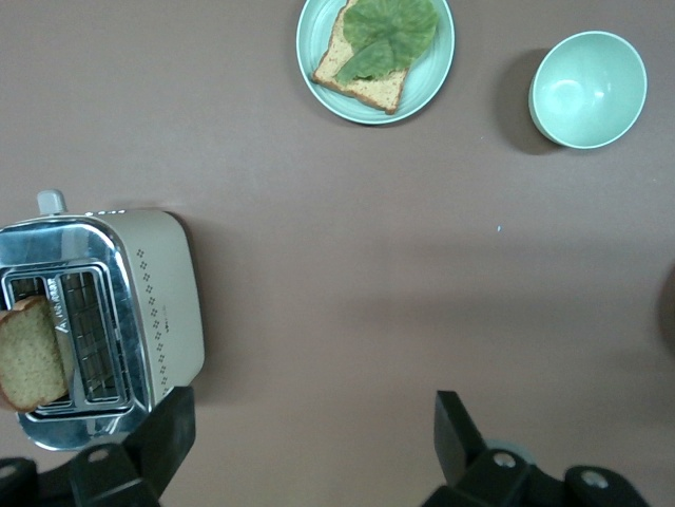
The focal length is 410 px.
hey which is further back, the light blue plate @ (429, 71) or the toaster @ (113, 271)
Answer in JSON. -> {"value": "light blue plate"}
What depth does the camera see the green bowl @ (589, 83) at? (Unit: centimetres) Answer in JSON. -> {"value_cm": 51.9}
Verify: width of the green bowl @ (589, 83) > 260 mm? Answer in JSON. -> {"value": false}
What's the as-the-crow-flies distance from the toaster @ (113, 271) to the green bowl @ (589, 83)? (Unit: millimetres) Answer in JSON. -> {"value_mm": 605}
